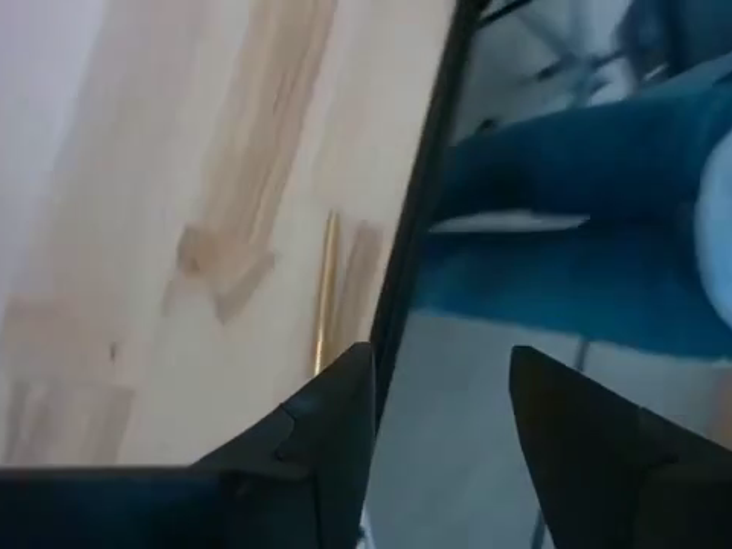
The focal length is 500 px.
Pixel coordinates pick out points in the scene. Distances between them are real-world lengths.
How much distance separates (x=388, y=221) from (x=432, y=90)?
75mm

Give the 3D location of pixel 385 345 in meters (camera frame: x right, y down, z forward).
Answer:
(0.010, 0.036, 0.251)

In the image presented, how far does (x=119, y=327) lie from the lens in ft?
0.59

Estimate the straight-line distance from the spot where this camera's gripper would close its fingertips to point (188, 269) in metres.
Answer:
0.12

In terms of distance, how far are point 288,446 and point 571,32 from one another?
64.30 inches

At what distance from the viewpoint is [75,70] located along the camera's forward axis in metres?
0.17

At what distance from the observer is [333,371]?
0.297 feet

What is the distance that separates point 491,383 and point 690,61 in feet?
3.17

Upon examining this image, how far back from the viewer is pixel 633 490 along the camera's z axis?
58mm

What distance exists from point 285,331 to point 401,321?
65 mm

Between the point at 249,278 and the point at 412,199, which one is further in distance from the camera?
the point at 412,199

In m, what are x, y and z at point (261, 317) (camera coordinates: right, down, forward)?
(-0.044, 0.018, 0.213)

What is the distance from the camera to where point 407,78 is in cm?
24.9

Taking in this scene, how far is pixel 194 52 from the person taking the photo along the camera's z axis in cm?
18.7

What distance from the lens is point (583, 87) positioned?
1.43m

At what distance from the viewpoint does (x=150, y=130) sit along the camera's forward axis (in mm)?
180

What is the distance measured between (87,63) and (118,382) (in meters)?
0.11

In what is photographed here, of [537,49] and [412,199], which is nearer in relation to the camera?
[412,199]

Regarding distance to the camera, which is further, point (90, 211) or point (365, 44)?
point (365, 44)

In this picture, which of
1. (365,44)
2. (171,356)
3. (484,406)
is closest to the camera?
(171,356)

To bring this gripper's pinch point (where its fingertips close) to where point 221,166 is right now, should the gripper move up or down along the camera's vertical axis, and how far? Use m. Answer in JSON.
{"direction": "up", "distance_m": 0.062}

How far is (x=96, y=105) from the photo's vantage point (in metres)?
0.17

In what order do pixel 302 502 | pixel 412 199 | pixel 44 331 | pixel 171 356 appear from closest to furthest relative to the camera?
pixel 302 502 → pixel 44 331 → pixel 171 356 → pixel 412 199

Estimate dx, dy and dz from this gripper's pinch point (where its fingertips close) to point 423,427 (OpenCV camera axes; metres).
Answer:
(0.138, 0.392, 1.210)

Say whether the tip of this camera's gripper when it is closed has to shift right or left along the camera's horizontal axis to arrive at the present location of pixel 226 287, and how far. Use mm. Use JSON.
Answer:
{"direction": "left", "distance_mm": 73}

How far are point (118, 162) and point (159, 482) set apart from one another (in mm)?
165

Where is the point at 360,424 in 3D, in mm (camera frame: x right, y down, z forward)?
(-1, 25, 84)
